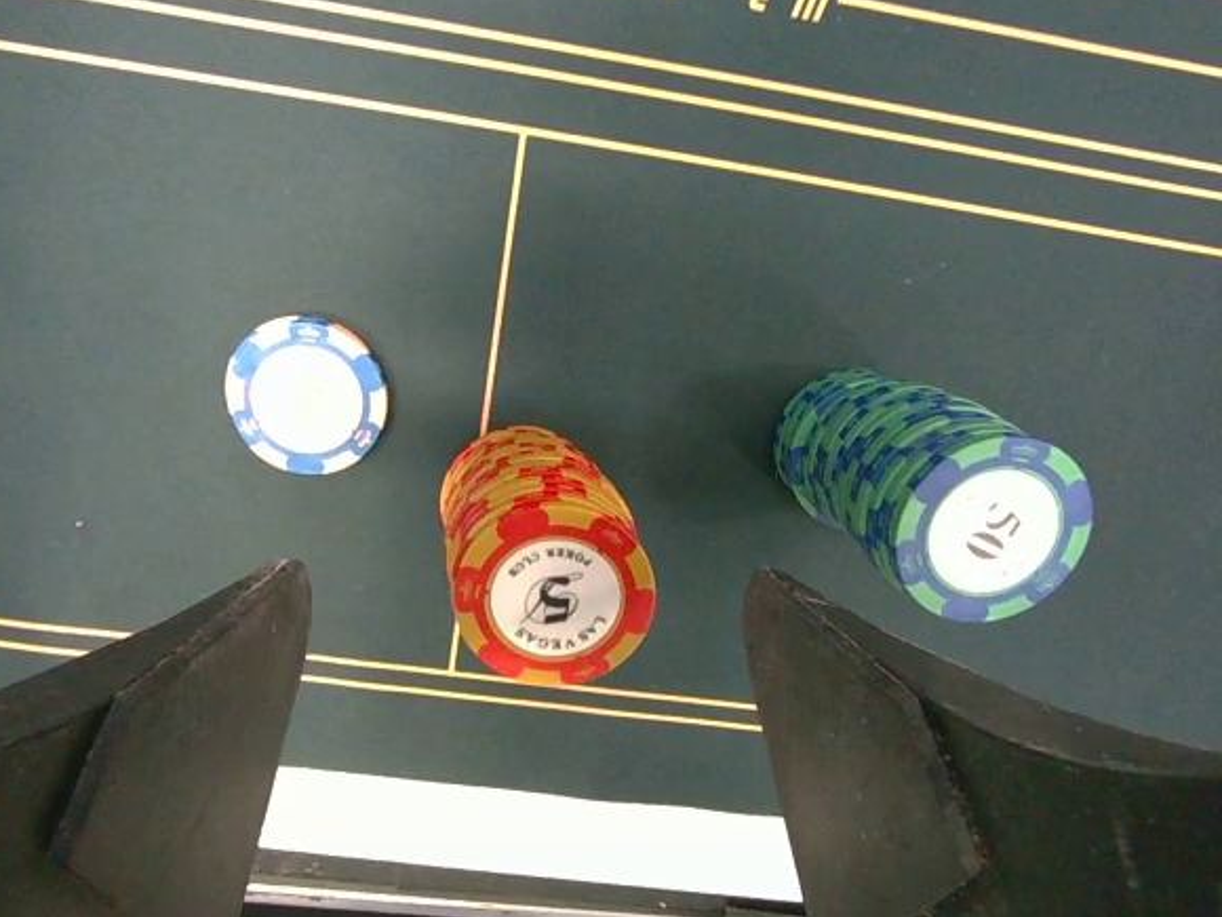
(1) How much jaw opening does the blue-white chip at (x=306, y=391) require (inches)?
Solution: In reality, the blue-white chip at (x=306, y=391) is 1.6 in wide.
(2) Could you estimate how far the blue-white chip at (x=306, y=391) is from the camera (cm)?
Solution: Along the camera's viewing axis, the blue-white chip at (x=306, y=391) is 20.9 cm out.
